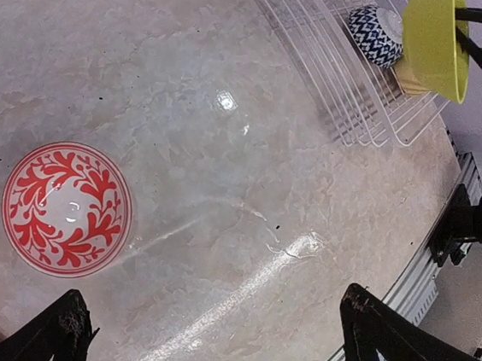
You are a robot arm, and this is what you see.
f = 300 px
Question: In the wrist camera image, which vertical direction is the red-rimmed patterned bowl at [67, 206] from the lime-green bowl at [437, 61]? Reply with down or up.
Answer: down

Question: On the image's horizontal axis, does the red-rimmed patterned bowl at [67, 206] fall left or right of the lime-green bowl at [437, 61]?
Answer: left

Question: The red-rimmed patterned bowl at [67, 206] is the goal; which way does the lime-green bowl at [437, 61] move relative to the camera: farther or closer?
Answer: farther

